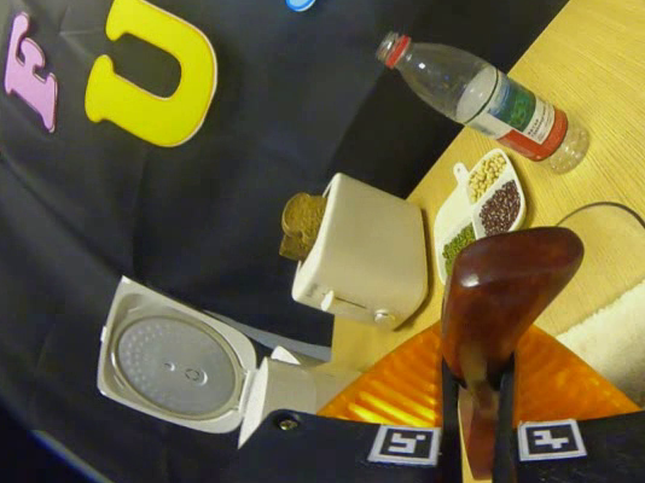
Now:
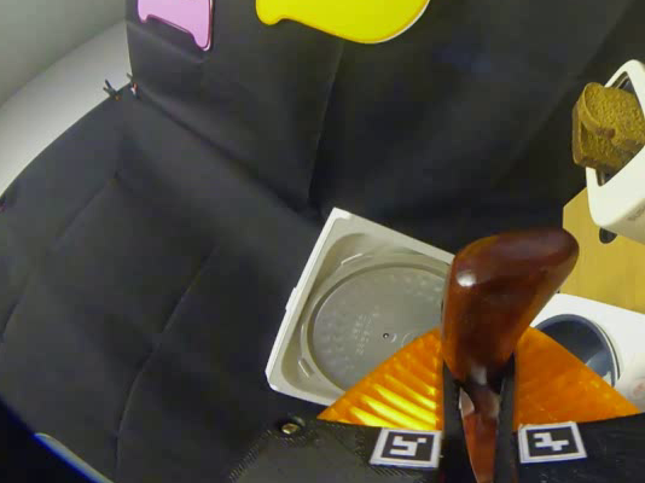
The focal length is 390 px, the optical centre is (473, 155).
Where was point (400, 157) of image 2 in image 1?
[193, 238]
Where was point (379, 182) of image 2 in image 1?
[181, 258]
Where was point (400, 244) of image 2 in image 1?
[164, 303]
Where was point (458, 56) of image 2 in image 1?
[224, 159]
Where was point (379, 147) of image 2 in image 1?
[177, 229]
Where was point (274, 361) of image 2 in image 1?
[101, 379]
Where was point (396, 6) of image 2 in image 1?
[181, 120]
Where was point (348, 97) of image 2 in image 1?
[152, 186]
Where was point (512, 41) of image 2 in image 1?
[262, 150]
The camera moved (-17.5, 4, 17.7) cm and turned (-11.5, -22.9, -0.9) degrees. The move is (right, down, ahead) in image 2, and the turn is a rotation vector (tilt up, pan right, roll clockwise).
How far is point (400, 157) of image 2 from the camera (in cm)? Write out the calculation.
In image 1: (193, 238)
Lens distortion: too large to triangulate
Estimated depth ≈ 77.0 cm
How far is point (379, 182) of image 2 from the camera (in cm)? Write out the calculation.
In image 1: (181, 258)
Lens distortion: too large to triangulate
Estimated depth ≈ 81.6 cm
